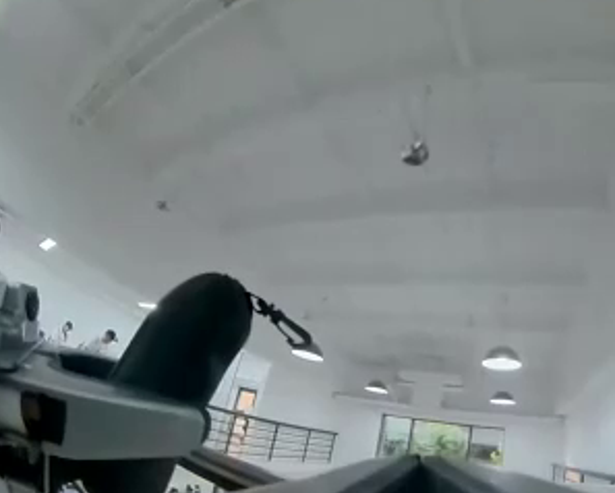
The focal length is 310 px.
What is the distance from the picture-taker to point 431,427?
221.64 inches

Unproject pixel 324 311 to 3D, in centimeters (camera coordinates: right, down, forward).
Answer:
(30.7, 134.2, 648.4)

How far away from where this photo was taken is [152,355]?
0.17 meters

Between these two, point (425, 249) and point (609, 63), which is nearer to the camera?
point (609, 63)

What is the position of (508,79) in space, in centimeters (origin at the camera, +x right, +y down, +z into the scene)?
(144.5, -141.0, 201.6)

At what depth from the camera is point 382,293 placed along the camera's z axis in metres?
5.19

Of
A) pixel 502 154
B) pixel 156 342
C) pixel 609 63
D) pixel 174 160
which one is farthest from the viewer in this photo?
pixel 174 160

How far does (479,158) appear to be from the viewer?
8.896 feet

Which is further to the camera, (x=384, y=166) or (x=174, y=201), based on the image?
(x=174, y=201)

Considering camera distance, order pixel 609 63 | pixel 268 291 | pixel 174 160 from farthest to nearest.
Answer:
pixel 268 291 → pixel 174 160 → pixel 609 63

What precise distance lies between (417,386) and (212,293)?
6.97m

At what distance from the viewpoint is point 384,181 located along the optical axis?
137.41 inches

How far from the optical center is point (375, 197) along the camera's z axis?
3742mm

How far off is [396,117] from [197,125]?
2314mm

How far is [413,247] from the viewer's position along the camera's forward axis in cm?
411.3

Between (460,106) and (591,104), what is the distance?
1.11 metres

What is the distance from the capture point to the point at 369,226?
4.13m

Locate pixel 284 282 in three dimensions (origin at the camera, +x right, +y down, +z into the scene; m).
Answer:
(-0.452, 0.690, 6.226)

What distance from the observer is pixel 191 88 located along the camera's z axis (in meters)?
3.35

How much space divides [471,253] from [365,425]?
15.854ft

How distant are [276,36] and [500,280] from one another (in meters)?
4.04

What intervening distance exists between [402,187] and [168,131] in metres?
2.94

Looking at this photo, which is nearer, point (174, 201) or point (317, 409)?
point (174, 201)
